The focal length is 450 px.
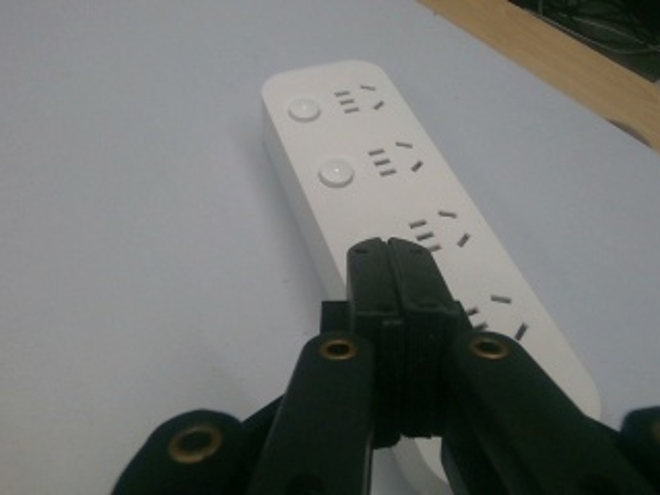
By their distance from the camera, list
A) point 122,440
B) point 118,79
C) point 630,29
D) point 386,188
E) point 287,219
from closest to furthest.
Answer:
point 122,440 < point 386,188 < point 287,219 < point 118,79 < point 630,29

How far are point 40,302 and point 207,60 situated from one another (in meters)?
0.174

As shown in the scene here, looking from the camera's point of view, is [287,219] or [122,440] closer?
[122,440]

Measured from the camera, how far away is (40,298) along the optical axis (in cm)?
19.0

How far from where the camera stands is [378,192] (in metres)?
0.191

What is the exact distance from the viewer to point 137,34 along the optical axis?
0.956ft

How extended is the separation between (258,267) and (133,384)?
2.74 inches

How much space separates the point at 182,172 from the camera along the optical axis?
23.1cm

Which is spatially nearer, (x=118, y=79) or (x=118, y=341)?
(x=118, y=341)

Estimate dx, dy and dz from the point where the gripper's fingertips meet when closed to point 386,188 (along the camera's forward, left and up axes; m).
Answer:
(0.080, -0.014, 0.032)

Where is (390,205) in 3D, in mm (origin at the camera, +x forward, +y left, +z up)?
(187, -25, 18)

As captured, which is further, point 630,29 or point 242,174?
point 630,29

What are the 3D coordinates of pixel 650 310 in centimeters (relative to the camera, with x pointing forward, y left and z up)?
(20.5, -14.9, -2.9)

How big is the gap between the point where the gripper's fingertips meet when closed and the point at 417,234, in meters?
0.073

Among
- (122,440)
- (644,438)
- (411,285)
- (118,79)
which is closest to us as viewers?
(644,438)

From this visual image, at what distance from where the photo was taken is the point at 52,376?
0.568ft

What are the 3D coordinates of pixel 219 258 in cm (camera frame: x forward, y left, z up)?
(20.6, 5.0, -0.5)

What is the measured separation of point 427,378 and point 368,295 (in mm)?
16

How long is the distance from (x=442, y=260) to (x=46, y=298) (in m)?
0.166

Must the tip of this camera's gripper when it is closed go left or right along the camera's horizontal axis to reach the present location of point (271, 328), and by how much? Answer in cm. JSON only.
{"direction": "left", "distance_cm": 3.5}

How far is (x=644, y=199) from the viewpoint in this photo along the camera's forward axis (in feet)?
0.792

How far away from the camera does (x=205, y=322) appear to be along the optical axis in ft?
0.619

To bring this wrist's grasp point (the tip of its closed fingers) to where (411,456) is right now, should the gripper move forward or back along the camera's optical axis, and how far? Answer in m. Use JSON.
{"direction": "forward", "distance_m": 0.031}

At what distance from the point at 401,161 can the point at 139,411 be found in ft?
0.484

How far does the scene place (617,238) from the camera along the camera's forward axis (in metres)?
0.226

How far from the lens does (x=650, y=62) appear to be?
1.402m

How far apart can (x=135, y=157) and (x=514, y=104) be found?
0.225 m
